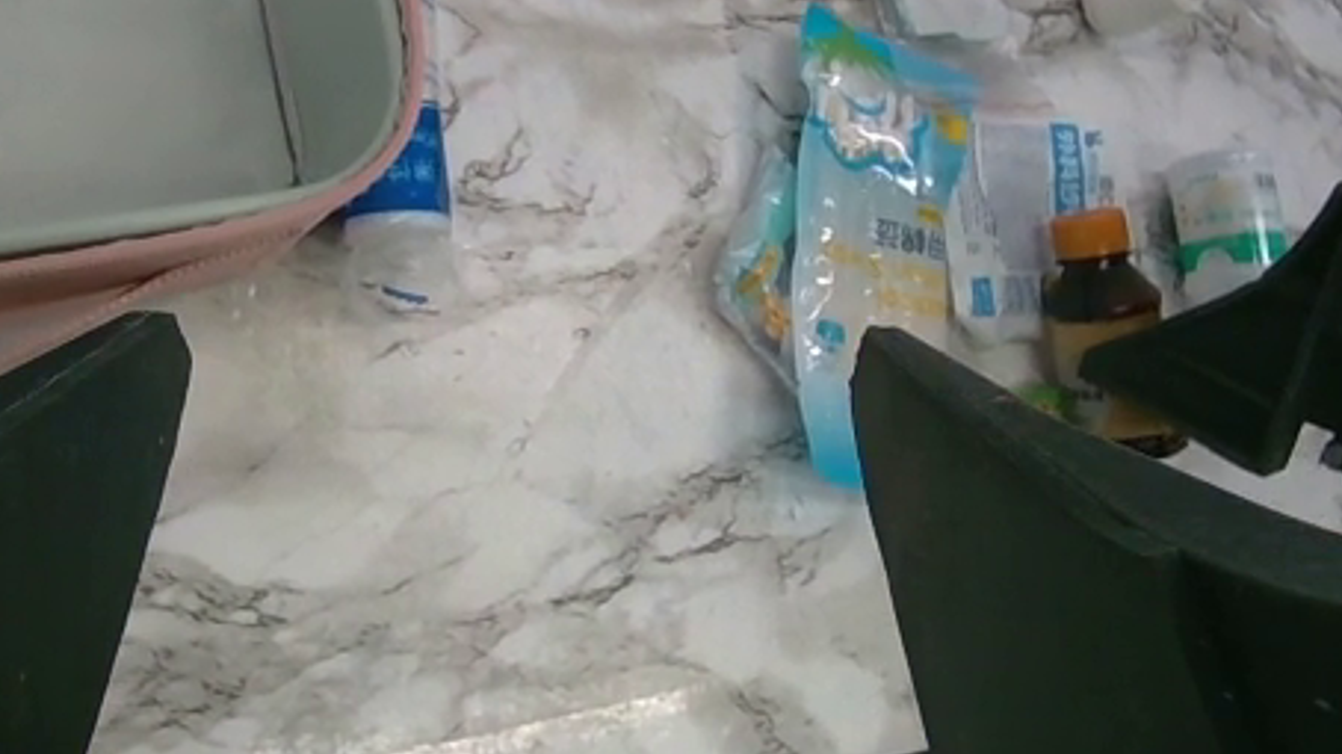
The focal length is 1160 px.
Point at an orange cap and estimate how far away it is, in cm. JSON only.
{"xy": [1083, 235], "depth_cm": 46.0}
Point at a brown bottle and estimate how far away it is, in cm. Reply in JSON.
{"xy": [1101, 300], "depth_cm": 45.4}
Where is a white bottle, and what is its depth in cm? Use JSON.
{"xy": [400, 229], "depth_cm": 32.3}
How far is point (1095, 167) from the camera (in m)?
0.500
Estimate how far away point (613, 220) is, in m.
0.395
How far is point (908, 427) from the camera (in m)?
0.124
